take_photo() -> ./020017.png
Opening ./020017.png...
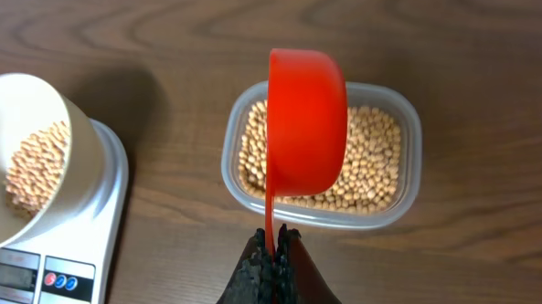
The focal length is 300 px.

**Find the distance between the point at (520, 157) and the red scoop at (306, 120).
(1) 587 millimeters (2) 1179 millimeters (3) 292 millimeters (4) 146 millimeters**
3

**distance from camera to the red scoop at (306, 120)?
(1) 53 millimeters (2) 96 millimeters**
2

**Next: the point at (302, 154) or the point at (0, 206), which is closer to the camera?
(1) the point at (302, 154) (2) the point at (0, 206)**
1

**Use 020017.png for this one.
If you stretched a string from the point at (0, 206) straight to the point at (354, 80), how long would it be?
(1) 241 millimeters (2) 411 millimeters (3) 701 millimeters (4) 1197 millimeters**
2

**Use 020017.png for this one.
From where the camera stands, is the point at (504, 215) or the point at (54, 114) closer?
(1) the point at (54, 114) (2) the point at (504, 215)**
2

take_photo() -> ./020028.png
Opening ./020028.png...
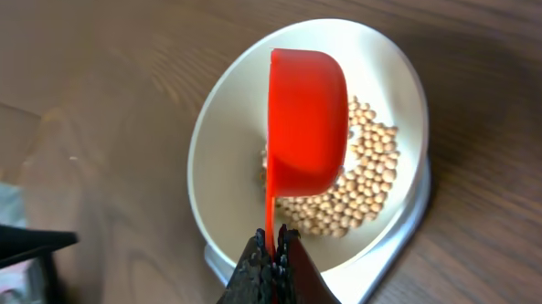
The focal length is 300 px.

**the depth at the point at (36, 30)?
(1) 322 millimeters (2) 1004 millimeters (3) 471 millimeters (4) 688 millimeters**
4

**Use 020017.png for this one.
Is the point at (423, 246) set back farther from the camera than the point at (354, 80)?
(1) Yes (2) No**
2

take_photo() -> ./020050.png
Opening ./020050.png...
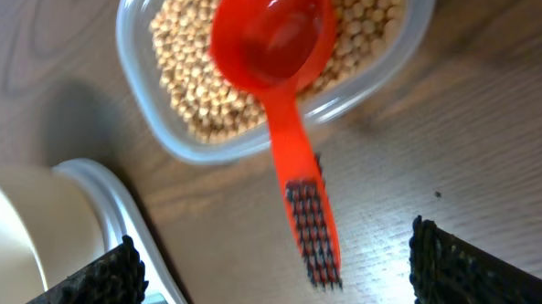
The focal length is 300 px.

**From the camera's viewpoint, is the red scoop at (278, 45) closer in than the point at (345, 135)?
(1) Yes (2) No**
1

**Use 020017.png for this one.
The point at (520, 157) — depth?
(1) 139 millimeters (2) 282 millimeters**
2

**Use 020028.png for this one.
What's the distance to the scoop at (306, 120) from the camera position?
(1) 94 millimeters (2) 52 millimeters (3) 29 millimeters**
1

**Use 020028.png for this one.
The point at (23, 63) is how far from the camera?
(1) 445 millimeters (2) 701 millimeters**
2

